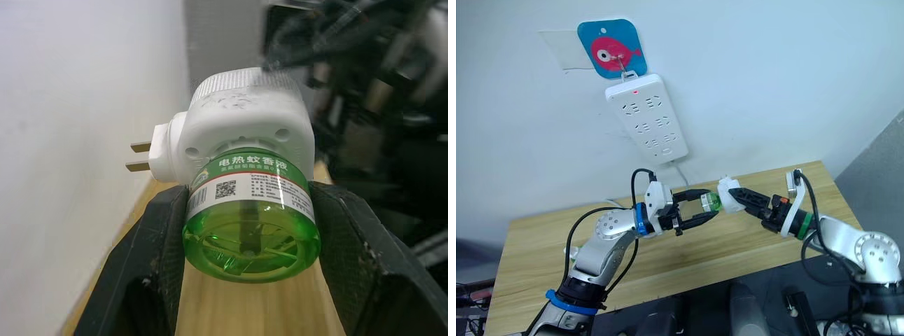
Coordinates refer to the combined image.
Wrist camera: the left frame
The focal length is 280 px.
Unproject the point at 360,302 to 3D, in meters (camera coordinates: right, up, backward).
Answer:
(0.031, -0.031, -0.062)

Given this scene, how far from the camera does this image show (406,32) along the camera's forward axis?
118 mm

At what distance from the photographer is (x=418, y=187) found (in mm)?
828

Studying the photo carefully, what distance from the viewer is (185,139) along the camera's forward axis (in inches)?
3.75

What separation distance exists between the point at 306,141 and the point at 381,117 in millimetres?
75

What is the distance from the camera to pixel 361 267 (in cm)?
6.1

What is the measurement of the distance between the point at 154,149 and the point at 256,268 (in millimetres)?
65

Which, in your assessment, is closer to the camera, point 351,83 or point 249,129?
point 249,129

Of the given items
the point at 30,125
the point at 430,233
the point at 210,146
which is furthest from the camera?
the point at 430,233

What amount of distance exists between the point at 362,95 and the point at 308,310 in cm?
19.3

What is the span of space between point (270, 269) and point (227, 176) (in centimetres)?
3.2

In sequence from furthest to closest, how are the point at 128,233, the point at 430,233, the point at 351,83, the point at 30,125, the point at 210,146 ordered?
1. the point at 430,233
2. the point at 30,125
3. the point at 351,83
4. the point at 210,146
5. the point at 128,233

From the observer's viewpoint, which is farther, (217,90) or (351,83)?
(351,83)

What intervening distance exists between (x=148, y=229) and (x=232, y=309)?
0.21m

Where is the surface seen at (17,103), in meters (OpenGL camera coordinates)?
(-0.142, 0.043, -0.189)

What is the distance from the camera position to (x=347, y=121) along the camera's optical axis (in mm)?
159

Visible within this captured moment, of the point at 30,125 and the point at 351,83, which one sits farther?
the point at 30,125

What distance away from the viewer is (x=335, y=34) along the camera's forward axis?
10.5 cm

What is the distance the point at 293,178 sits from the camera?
81 mm

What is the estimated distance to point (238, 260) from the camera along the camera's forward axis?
0.08 m

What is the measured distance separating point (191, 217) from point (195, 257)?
0.01m

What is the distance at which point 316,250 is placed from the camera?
77 mm

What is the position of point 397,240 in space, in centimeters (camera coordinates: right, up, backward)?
(3.9, -1.7, -6.1)
